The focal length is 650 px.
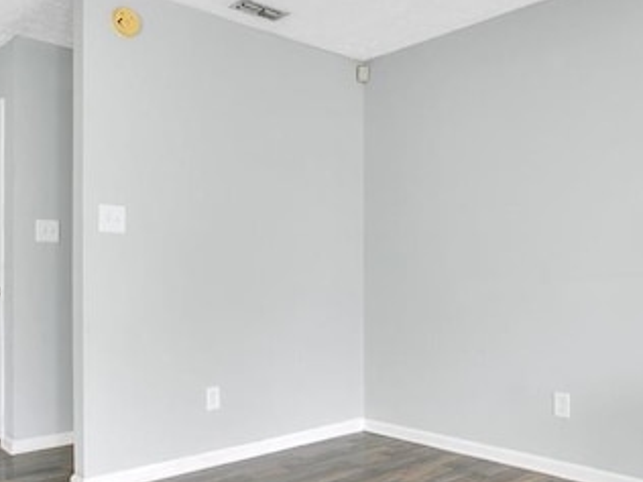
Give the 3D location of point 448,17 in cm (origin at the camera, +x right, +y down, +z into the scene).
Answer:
(73, -127, 381)

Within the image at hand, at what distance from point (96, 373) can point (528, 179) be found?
250 cm

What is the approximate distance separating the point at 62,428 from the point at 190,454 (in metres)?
1.07

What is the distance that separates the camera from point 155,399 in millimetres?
3412

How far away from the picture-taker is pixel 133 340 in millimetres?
3354

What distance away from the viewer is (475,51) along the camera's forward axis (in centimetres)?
392

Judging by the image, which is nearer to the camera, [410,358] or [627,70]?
[627,70]

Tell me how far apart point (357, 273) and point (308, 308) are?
0.49 metres

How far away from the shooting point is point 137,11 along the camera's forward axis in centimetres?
342

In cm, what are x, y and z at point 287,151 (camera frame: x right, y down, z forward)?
(-21, -55, 414)

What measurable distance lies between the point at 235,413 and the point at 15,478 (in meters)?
1.20

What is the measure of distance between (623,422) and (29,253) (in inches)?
137

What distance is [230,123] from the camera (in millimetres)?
3834

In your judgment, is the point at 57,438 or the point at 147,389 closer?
the point at 147,389

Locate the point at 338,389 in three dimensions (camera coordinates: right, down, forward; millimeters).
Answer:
(115, 1009, 4345)

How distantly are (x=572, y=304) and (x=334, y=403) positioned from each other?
172 cm

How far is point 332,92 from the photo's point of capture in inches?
174

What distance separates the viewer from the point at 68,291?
4177mm

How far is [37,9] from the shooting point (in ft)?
12.0

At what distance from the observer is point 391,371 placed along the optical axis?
169 inches
